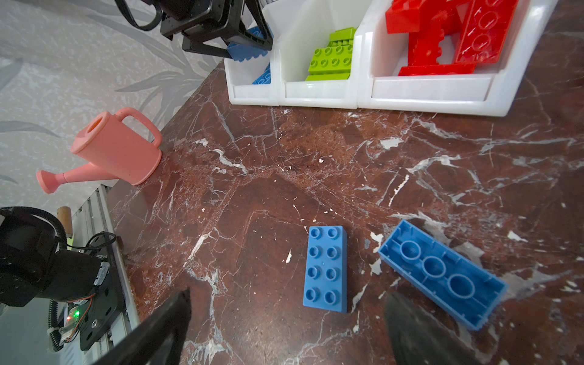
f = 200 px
**Question:** is the table near column 253, row 158 behind the studs-up blue brick near column 326, row 268 depth-wise
**Answer:** yes

**Question:** How distant is the table near column 253, row 158 from the studs-up blue brick near column 326, row 268? Give it in cm. Number only.
**Answer:** 19.4

**Question:** How far does the camera sit from the spot at column 195, row 328? Give it in cm. Number only.
**Answer:** 22.5

**Question:** If you stretched a string from the spot at column 87, row 206 straight to the spot at column 260, row 47, how long would it be? Give it in cm. Number only.
**Answer:** 59.3

**Question:** Order the spot at column 192, row 144 and the spot at column 260, row 47 by distance to the camera: which is closest?
**Answer:** spot at column 260, row 47

